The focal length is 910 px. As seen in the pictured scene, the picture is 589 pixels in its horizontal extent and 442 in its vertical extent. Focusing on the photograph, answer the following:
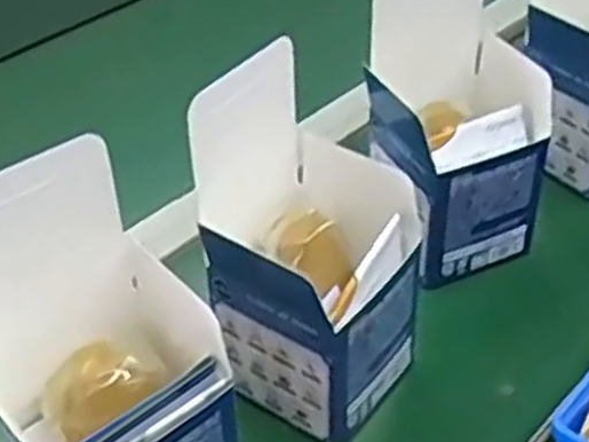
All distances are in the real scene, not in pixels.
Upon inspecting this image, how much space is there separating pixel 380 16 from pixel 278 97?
0.101 metres

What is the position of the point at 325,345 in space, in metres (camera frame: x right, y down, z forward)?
(0.015, 0.059, 0.428)

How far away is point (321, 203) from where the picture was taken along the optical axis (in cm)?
49.2

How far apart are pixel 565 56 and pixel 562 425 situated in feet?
0.883

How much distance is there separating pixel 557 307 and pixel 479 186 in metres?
0.117

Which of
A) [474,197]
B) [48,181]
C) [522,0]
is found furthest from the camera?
[522,0]

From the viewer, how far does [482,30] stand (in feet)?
1.814

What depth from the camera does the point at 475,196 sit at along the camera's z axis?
20.93 inches

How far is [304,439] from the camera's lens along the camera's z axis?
1.584 feet

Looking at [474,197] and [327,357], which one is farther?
[474,197]

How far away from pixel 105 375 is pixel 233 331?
0.092m

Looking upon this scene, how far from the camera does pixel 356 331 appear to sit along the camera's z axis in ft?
1.426

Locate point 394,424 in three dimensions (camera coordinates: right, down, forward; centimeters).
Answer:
(5.6, 11.3, 50.5)

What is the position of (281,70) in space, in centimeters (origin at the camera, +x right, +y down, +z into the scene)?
(-0.6, -7.5, 45.1)

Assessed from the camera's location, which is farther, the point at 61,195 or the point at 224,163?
the point at 224,163

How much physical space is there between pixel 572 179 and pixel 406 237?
0.218 meters

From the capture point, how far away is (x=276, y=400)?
1.586 feet

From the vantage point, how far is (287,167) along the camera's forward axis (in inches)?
19.13

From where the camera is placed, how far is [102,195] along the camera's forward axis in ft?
1.316

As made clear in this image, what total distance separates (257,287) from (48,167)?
11.3 centimetres

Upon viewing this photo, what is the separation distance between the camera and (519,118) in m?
0.543

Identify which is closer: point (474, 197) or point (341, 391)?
point (341, 391)

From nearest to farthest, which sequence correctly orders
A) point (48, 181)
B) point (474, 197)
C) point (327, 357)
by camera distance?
1. point (48, 181)
2. point (327, 357)
3. point (474, 197)
